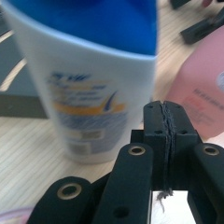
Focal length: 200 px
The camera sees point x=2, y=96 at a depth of 17.5 centimeters.
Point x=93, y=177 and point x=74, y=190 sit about 12.5 centimeters from each other.
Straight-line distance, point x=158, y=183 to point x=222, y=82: 10.3 centimeters.
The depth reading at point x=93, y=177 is 18.4 centimeters.
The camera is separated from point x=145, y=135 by 8.0 centimeters.
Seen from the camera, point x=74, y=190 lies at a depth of 6.3 centimeters.
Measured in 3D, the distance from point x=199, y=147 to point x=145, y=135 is 2.1 centimeters.
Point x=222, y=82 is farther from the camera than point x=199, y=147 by 7.1 centimeters.
